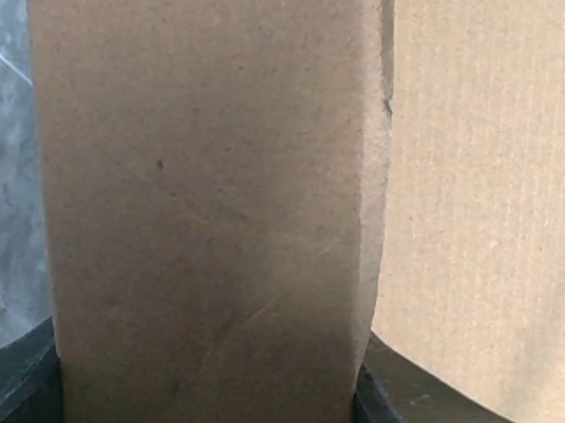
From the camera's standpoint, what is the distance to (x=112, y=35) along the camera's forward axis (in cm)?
8.6

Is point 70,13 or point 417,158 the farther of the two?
point 417,158

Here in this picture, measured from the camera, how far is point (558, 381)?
0.688 feet

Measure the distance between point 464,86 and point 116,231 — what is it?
129 millimetres

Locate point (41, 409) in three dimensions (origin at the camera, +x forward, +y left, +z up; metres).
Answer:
(0.091, 0.033, -0.027)

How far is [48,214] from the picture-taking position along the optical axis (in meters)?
0.09

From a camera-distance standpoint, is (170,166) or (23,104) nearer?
(170,166)

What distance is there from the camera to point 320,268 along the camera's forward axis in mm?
89

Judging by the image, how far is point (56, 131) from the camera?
0.09m

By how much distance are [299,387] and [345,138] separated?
0.113 ft

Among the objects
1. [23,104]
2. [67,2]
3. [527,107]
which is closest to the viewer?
[67,2]

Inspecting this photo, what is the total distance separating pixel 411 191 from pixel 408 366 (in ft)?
0.33

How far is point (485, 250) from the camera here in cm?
20.0

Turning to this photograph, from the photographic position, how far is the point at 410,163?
194 mm

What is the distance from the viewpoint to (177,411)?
0.314 ft

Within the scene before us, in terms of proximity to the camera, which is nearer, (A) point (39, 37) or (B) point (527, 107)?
(A) point (39, 37)

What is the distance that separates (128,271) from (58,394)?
0.02m

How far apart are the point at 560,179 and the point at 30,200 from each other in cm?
20.4

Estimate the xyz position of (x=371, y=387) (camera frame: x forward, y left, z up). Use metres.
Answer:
(0.093, -0.012, -0.024)

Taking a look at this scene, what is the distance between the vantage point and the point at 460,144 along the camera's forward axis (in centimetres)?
19.5

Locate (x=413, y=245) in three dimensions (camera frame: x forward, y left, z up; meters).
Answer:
(0.198, -0.037, -0.010)

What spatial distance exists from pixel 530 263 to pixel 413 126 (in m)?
0.05

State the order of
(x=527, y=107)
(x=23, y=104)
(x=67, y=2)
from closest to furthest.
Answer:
(x=67, y=2) < (x=527, y=107) < (x=23, y=104)
